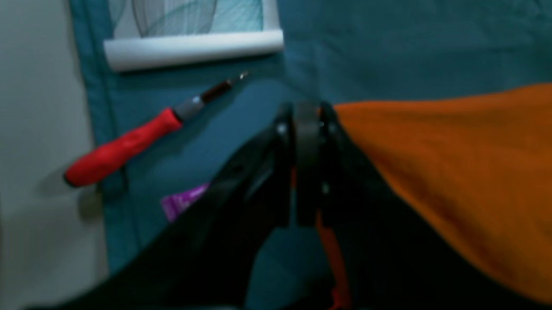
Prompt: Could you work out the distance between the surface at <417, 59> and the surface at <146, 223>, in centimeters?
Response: About 22.8 cm, straight-line.

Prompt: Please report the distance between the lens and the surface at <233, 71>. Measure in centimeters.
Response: The depth is 21.1 cm.

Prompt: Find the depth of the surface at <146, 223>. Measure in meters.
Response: It's about 0.213 m away.

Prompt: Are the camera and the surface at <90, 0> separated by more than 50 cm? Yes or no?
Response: No

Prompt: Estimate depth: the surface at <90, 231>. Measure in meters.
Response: Close to 0.218 m.

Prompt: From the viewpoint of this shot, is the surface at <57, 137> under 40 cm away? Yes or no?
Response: Yes

